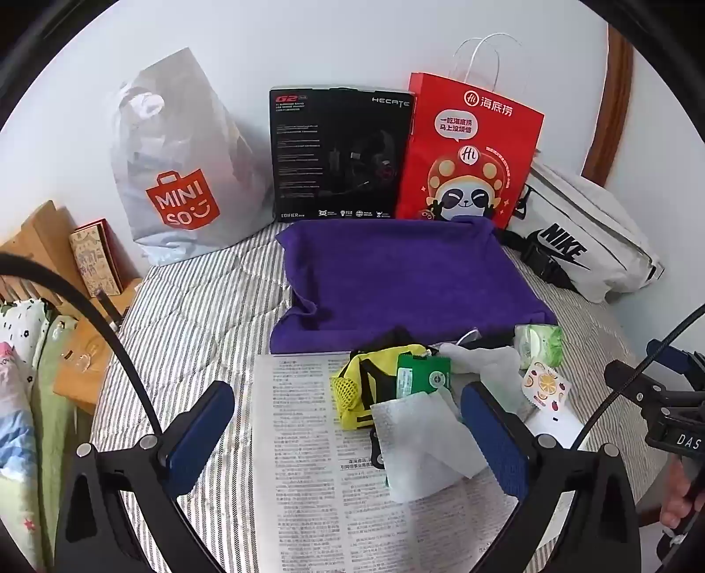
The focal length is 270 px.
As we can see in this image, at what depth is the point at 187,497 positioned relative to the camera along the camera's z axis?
17.0 centimetres

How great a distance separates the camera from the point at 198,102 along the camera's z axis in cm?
21.6

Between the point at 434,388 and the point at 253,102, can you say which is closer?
the point at 434,388

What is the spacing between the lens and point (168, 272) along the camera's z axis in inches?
14.17

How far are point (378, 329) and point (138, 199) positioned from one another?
0.358 metres

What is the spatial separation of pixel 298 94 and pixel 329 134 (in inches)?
3.10

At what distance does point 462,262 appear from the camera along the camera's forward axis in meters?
0.400

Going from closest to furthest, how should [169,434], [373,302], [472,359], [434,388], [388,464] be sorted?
[169,434], [388,464], [434,388], [472,359], [373,302]

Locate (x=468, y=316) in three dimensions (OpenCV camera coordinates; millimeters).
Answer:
(156, 14, 327)

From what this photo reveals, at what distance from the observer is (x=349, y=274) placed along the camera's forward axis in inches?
14.39

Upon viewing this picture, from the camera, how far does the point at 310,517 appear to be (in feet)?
0.574

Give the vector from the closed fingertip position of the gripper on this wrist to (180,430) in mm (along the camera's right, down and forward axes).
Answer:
(-56, 7, -60)

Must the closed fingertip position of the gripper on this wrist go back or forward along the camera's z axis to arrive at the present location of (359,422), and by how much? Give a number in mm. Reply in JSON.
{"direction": "forward", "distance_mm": 97}

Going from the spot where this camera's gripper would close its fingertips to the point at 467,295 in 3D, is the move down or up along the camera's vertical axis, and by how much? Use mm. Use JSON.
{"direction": "up", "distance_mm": 49}

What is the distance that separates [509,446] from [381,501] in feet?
0.576

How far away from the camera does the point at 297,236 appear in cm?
36.7

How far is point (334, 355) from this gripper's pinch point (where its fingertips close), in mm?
155

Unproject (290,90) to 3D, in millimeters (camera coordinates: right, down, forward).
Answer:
(-80, -295, 276)

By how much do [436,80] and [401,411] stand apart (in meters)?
0.417

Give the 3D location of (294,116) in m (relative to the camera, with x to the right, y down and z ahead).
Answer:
(-0.076, -0.268, 0.308)

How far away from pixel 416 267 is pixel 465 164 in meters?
0.197

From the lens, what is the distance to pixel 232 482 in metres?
0.189

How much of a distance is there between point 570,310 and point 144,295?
70.4cm

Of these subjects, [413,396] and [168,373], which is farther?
[168,373]

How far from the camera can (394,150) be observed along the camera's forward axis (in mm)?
362

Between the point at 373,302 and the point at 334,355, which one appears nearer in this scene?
the point at 334,355

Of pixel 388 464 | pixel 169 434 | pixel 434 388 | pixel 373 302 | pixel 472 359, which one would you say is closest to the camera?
pixel 169 434
